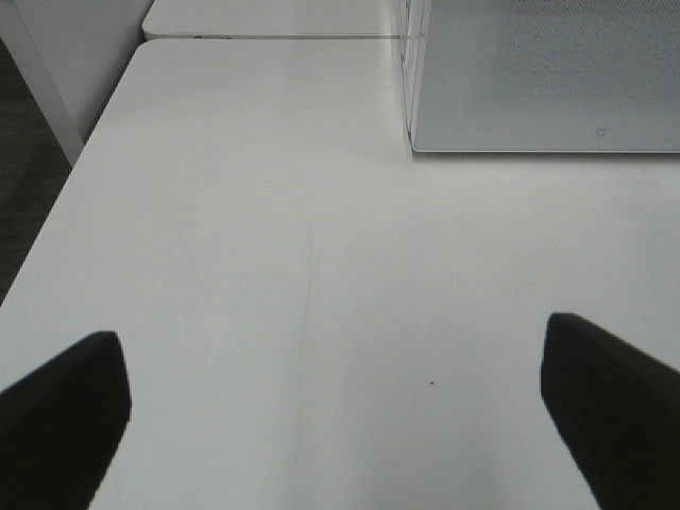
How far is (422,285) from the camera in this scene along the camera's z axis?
430 mm

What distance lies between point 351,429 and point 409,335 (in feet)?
0.278

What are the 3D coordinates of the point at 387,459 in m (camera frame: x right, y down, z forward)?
(0.032, 0.147, 0.340)

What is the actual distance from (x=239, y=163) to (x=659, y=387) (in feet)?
1.593

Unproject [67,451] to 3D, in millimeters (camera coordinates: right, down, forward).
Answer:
(-49, 40, 97)

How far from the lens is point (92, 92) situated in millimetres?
605

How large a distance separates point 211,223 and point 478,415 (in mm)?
279

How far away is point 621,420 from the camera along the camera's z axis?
9.4 centimetres

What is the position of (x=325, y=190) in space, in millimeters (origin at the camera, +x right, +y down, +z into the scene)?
(-12, -40, 507)

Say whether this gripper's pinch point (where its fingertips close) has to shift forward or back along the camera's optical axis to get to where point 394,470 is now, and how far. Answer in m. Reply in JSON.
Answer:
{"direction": "forward", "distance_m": 0.215}

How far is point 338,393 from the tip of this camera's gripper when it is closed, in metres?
0.263

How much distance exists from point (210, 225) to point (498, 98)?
0.283 meters

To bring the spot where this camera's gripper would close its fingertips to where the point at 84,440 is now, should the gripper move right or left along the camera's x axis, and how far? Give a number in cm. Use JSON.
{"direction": "left", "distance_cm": 4.9}

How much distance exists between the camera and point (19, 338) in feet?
1.336

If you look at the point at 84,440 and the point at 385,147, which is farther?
the point at 385,147

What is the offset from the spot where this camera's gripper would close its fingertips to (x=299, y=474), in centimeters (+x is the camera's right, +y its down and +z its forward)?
(-2.5, 12.2, 21.5)

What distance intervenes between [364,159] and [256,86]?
18.5 cm

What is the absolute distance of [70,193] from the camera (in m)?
0.514

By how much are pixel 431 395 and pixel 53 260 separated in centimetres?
33.7

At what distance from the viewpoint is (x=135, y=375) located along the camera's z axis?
384mm

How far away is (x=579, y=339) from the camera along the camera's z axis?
0.347ft

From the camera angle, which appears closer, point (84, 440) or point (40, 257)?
point (84, 440)

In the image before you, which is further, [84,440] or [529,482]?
[529,482]

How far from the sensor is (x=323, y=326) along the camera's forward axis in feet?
1.336

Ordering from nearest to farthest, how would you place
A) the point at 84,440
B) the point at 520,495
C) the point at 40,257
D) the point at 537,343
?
the point at 84,440 → the point at 520,495 → the point at 537,343 → the point at 40,257

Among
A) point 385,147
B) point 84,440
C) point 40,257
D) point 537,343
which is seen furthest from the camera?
point 385,147

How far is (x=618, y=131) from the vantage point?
19.48 inches
